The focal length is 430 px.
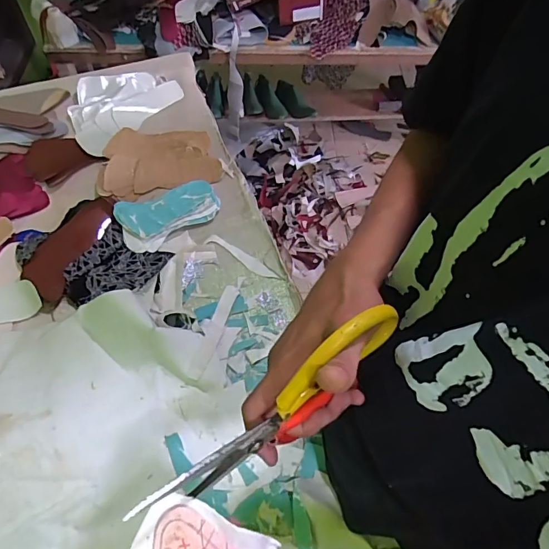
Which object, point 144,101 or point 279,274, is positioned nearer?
point 279,274

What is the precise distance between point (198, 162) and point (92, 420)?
1.574ft

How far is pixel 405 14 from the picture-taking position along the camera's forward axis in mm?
1279

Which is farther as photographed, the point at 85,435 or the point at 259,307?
the point at 259,307

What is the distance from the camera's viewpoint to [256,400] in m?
0.322

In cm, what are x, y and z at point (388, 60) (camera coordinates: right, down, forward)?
(35.7, -67.0, 129.8)

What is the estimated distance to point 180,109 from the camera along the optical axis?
2.987 feet

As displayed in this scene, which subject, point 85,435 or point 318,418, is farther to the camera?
point 85,435

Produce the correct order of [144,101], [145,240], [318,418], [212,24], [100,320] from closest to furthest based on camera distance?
1. [318,418]
2. [100,320]
3. [145,240]
4. [144,101]
5. [212,24]

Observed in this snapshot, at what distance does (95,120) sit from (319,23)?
0.756m

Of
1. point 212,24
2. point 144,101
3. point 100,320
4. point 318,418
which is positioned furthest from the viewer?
point 212,24

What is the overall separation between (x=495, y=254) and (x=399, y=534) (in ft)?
1.121

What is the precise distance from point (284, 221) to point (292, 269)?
0.208 metres

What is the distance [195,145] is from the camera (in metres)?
0.825

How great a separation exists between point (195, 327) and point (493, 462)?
18.08 inches

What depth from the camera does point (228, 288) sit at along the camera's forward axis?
72.1 centimetres

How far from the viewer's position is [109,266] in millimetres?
714

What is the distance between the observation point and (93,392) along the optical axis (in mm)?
632

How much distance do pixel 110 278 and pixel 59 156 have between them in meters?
0.293

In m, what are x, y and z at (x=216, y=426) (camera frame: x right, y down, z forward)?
(-0.081, 0.209, 0.628)

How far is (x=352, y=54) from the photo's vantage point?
4.070 ft

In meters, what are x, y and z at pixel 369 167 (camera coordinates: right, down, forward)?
(0.415, -0.469, 1.853)

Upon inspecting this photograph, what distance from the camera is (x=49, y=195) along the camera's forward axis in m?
0.790
